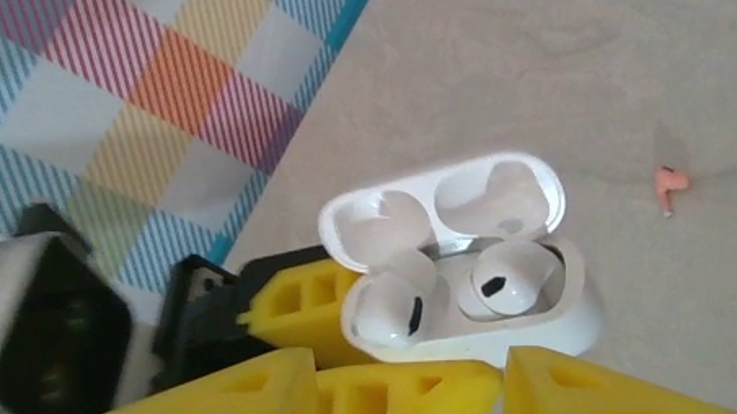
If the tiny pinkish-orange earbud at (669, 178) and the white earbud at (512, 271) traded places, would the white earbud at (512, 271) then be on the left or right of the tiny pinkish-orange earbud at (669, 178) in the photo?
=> Right.
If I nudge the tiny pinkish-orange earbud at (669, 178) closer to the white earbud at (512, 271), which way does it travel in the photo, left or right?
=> Left.
